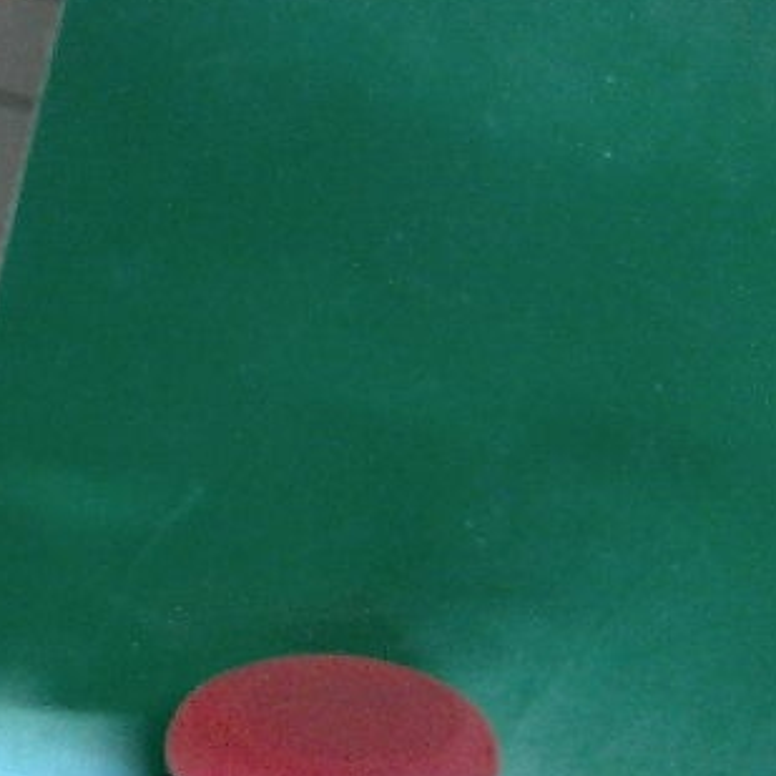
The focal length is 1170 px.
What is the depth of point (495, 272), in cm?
15.6
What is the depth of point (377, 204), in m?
0.154
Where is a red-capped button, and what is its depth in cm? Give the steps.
Position in the image: (325, 752)
Endpoints: (167, 755), (495, 755)
Apparent span = 495 − 167 = 328 px
True span ≈ 3.9 cm
Distance = focal length × true span / apparent span = 1170 × 3.9 / 328 = 13.9 cm
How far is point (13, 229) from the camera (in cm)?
15.3
